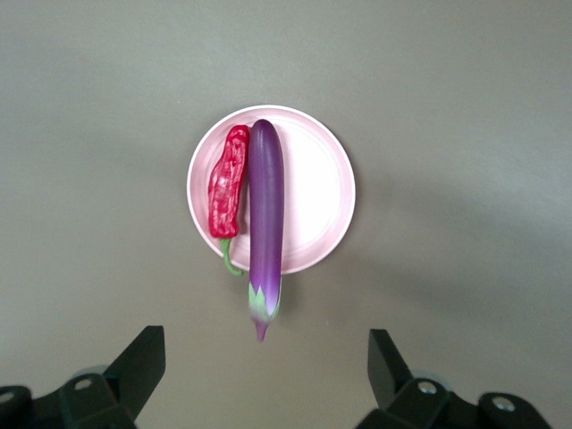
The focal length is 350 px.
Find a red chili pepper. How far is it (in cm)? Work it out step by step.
Pixel: (227, 176)
Edges: (224, 258), (230, 128)
Size in pixels = √((230 − 224)² + (258 − 128)²) = 130 px
Actual size ≈ 15.3 cm
Distance from the camera = focal length × actual size / size in pixels = 350 × 15.3 / 130 = 41.2 cm
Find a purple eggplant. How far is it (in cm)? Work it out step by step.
Pixel: (264, 151)
Edges: (266, 121), (266, 328)
Size in pixels = 328 − 121 = 207 px
Actual size ≈ 23.3 cm
Distance from the camera = focal length × actual size / size in pixels = 350 × 23.3 / 207 = 39.4 cm
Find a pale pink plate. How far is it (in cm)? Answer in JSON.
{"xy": [318, 174], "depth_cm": 40.8}
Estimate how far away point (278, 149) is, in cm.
37.6
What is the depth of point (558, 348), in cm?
42.3
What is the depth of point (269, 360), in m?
0.484
